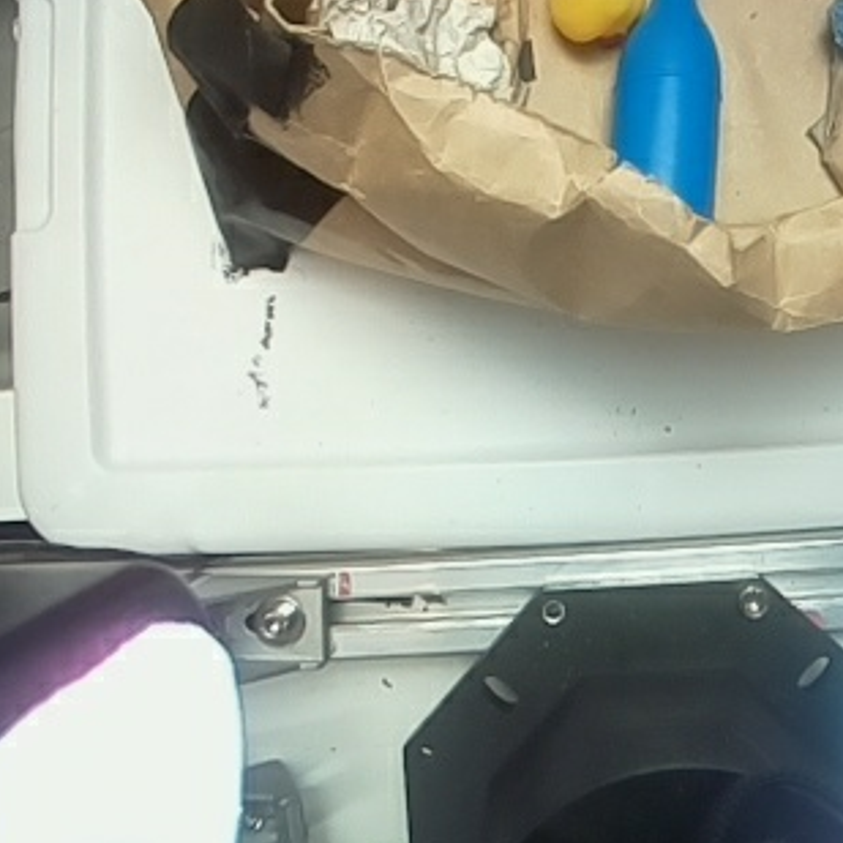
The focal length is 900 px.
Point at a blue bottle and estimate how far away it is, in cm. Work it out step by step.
Location: (672, 72)
Edge pixels: (620, 72), (718, 72)
Span in the image = 718 - 620 = 98 px
Real span ≈ 3.0 cm
Depth = focal length × real span / span in the image = 900 × 3.0 / 98 = 27.6 cm
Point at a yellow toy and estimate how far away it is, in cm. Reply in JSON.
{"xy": [593, 1], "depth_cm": 27.6}
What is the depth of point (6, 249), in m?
0.303
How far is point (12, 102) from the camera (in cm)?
30.7
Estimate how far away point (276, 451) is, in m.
0.288
